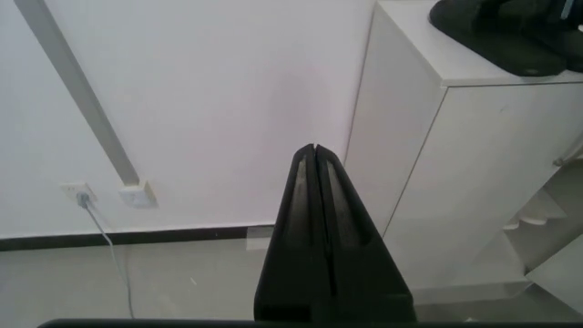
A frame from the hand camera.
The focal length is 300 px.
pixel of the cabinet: (455, 164)
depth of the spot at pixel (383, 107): 17.7 inches.
